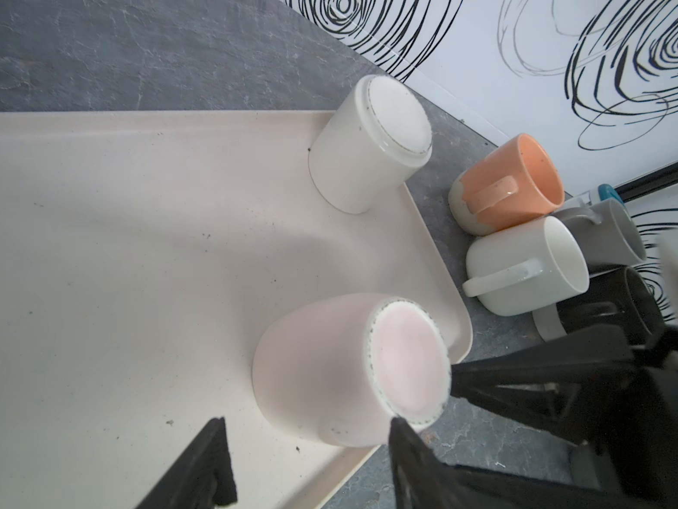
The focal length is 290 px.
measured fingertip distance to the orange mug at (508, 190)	31.2 centimetres.
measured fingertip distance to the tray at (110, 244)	16.1 centimetres.
